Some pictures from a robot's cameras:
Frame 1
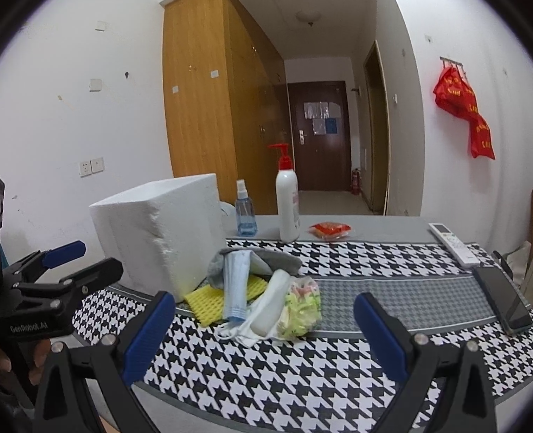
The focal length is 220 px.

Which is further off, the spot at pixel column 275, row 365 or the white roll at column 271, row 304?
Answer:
The white roll at column 271, row 304
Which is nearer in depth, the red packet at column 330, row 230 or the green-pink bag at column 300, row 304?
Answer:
The green-pink bag
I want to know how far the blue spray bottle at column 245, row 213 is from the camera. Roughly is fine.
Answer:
~484 mm
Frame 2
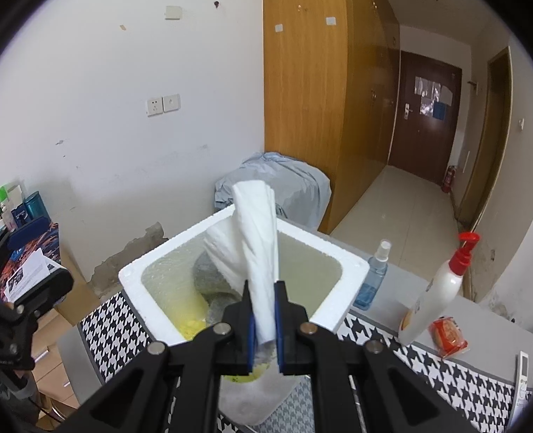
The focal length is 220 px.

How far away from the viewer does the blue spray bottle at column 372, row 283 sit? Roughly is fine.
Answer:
~284 mm
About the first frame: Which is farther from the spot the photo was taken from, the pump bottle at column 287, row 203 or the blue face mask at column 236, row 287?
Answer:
The pump bottle
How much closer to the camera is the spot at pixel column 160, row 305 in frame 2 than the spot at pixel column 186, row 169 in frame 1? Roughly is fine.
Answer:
1425 mm
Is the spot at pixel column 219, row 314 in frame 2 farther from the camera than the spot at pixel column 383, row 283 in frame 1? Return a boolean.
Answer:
False
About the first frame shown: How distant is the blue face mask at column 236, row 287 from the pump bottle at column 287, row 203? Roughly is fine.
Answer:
~219 mm
